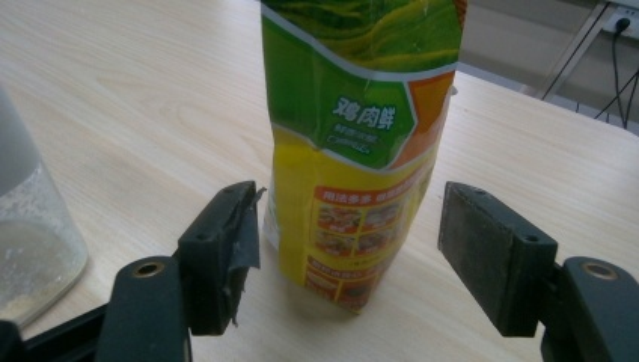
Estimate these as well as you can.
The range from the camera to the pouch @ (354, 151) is 10.5 cm.
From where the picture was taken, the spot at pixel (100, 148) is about 23.8 cm away.
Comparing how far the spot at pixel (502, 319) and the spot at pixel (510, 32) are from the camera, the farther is the spot at pixel (510, 32).
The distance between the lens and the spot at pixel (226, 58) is 38.7 cm.
